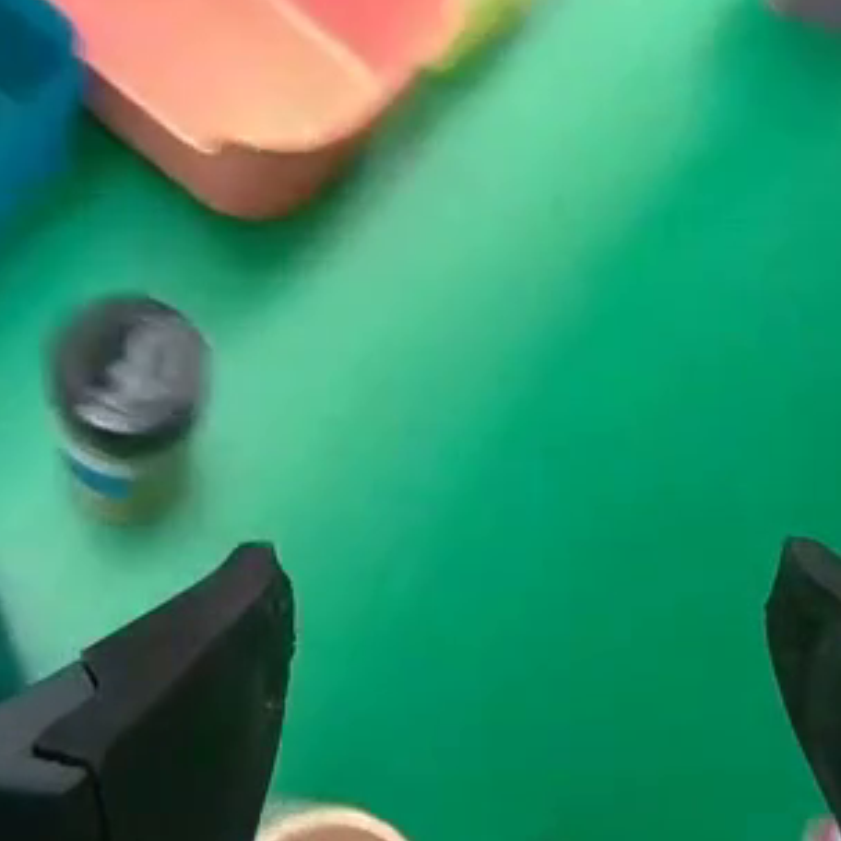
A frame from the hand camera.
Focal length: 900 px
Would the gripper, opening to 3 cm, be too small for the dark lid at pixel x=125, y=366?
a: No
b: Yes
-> b
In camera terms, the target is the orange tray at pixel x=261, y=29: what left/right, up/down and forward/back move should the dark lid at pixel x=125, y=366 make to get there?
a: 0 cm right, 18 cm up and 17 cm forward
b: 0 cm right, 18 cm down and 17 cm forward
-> a
